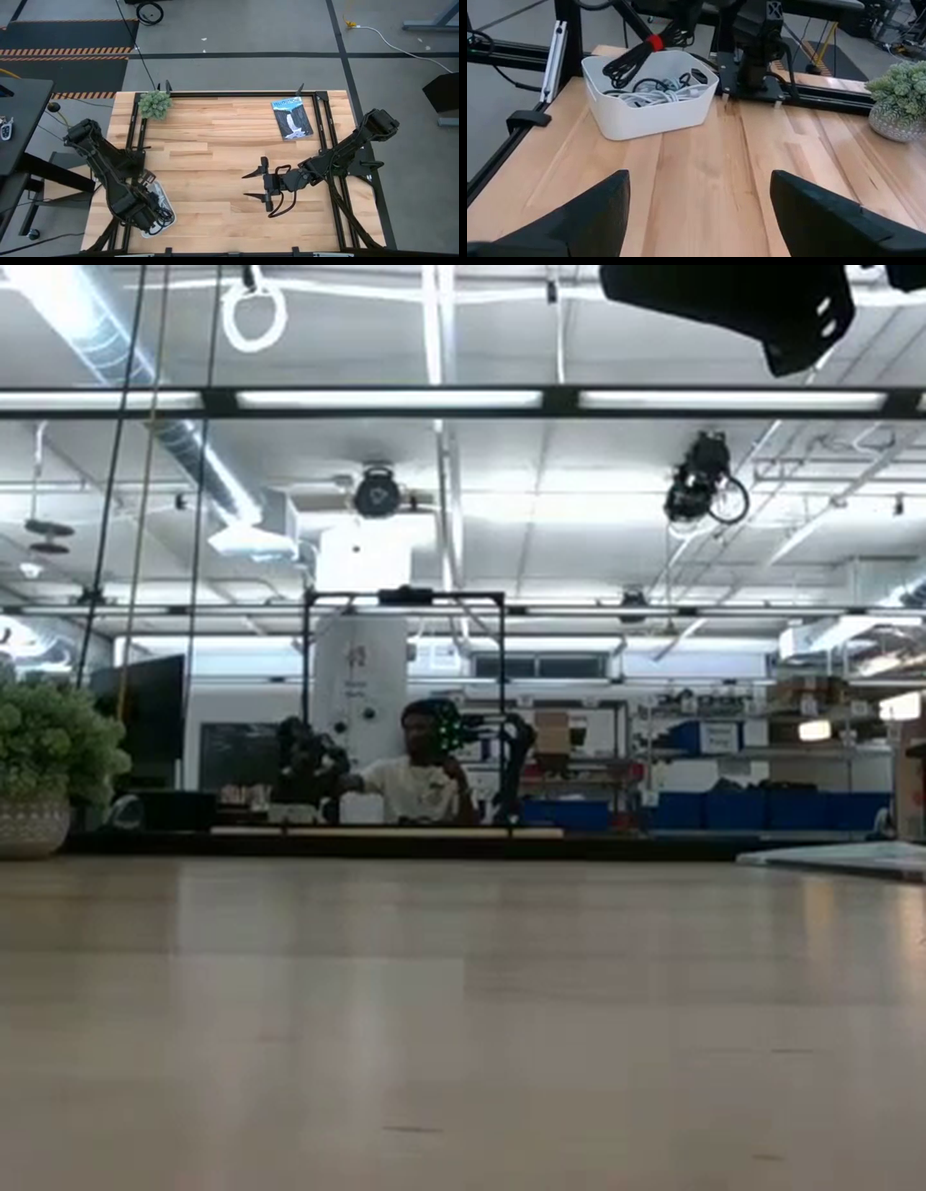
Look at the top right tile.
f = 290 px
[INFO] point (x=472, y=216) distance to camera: 11.6 inches.
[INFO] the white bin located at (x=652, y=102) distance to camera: 17.3 inches.
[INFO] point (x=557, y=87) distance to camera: 20.1 inches.
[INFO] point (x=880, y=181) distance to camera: 18.2 inches.
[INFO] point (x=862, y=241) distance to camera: 2.5 inches.
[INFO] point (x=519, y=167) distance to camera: 14.2 inches.
